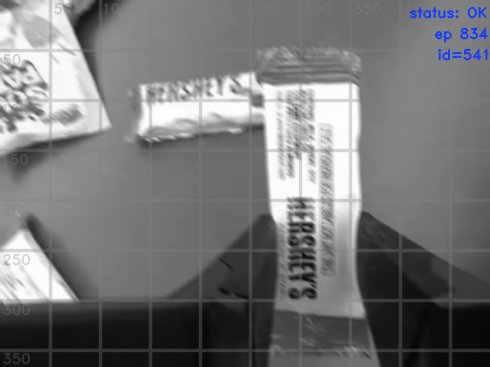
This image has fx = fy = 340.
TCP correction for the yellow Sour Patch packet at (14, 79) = 15.1 cm left and 4.3 cm up
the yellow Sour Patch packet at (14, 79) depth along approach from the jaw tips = 8.8 cm
